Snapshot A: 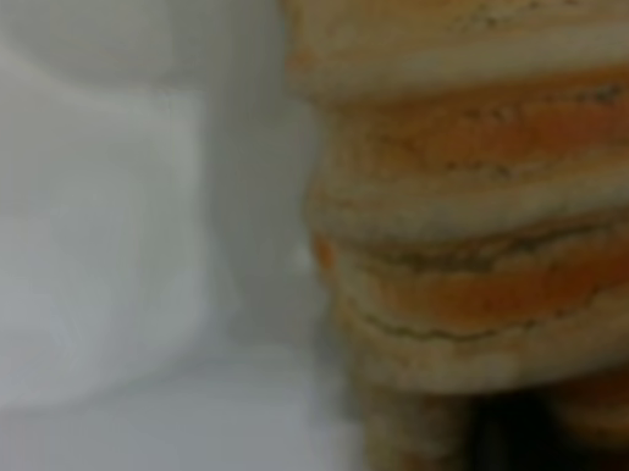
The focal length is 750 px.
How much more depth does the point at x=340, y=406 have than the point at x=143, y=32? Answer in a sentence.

In this image, the point at x=340, y=406 is behind the point at x=143, y=32 by roughly 2.0 cm.

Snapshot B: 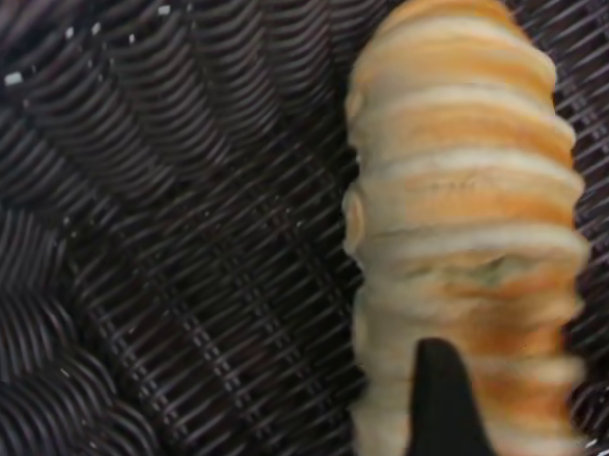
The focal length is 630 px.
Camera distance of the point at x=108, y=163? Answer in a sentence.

Seen from the camera, the point at x=108, y=163 lies at a depth of 25.0 cm.

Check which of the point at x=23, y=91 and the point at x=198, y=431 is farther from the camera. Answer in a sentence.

Of the point at x=23, y=91 and the point at x=198, y=431, the one with the larger depth is the point at x=198, y=431.

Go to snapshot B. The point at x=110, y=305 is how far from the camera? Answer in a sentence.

The z-distance from the camera to the point at x=110, y=305 is 26.9 cm.

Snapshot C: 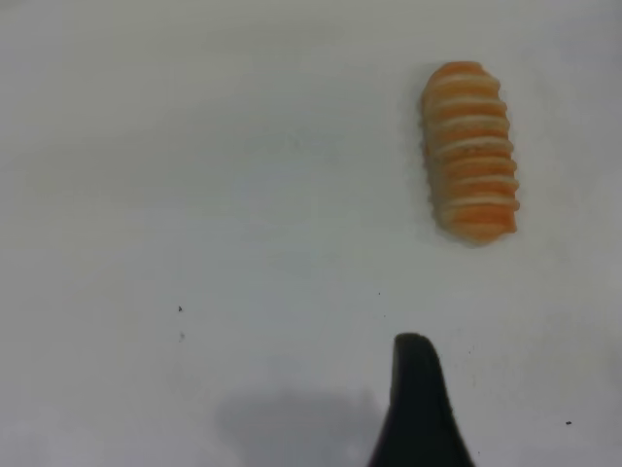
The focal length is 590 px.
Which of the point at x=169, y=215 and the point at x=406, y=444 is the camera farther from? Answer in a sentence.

In this photo, of the point at x=169, y=215 and the point at x=406, y=444, the more distant one is the point at x=169, y=215.

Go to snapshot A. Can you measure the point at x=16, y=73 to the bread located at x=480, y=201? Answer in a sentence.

The Euclidean distance from the point at x=16, y=73 to the bread located at x=480, y=201 measures 7.7 cm.

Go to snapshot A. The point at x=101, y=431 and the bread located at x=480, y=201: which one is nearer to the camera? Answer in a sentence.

Comparing how far the point at x=101, y=431 and the bread located at x=480, y=201 are from the camera, the nearer is the bread located at x=480, y=201.

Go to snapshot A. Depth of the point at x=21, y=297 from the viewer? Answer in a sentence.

Measured from the camera, the point at x=21, y=297 is 12.5 cm away.

